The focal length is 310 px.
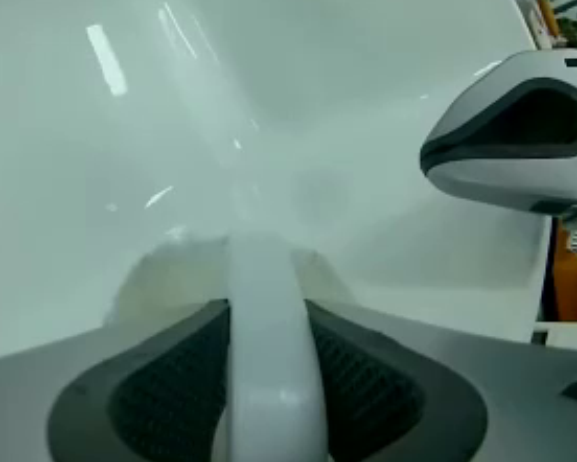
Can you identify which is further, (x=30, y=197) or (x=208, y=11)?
(x=208, y=11)

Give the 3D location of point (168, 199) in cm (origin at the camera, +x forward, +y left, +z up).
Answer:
(48.0, 19.0, 4.5)

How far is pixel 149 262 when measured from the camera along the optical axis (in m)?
0.462

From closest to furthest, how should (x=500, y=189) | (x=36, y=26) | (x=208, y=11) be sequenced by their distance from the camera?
(x=500, y=189) < (x=36, y=26) < (x=208, y=11)

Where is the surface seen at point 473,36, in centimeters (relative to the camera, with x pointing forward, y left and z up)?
(35.1, -26.3, 25.0)

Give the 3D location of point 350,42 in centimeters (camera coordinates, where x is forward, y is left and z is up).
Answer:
(41.5, -9.9, 27.6)

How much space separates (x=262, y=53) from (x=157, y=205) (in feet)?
1.001

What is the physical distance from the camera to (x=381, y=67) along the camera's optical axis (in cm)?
42.1

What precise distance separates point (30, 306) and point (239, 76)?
48.7cm

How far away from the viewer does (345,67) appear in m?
0.438

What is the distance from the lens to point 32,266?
366mm

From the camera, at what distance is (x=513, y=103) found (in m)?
0.133

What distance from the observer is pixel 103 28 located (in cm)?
39.2

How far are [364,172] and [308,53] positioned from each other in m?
0.212

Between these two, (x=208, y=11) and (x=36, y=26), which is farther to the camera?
(x=208, y=11)

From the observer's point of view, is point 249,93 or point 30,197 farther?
point 249,93

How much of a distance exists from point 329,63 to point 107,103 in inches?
14.04

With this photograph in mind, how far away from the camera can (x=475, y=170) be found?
0.449 feet

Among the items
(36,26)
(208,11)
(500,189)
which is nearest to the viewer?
(500,189)

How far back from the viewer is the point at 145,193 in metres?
0.458

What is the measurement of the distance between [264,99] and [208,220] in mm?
229

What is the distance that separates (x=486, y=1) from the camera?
0.317 metres

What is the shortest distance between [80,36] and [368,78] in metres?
0.467
